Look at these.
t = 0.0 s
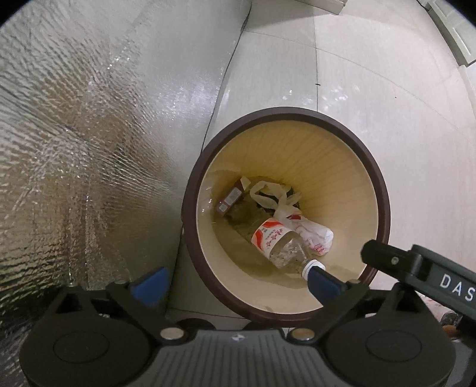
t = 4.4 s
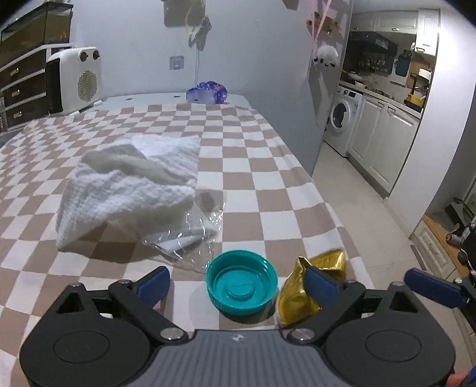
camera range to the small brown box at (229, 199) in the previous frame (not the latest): 41.5 cm.
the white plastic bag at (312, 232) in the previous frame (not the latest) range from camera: 35.4 cm.
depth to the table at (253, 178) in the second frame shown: 28.3 cm.
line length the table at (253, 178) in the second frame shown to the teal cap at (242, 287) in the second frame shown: 17.0 cm.
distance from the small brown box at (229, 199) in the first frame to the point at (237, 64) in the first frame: 37.9 cm.
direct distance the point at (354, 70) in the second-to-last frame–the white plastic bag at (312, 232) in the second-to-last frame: 58.0 cm.
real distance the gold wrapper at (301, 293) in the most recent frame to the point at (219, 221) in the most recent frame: 11.4 cm.
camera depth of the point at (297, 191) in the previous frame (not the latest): 44.0 cm.
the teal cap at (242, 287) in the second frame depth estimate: 14.5 cm.
